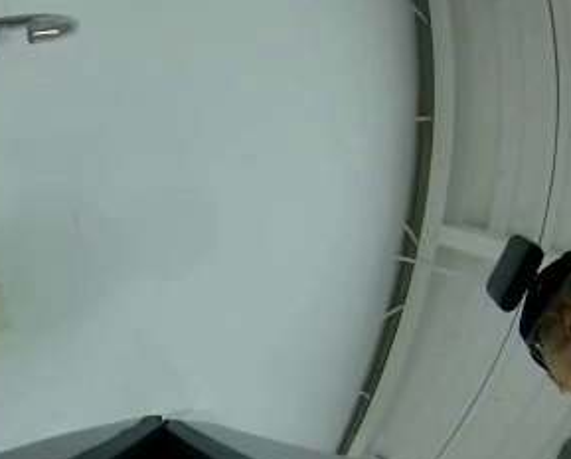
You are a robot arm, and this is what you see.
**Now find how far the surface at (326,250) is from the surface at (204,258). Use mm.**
532 mm

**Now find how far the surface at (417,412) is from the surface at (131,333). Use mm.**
1937 mm

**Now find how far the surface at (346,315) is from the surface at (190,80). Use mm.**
1148 mm

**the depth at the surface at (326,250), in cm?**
110.9 cm

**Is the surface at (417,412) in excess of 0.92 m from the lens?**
yep

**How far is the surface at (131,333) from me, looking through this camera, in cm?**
56.9 cm

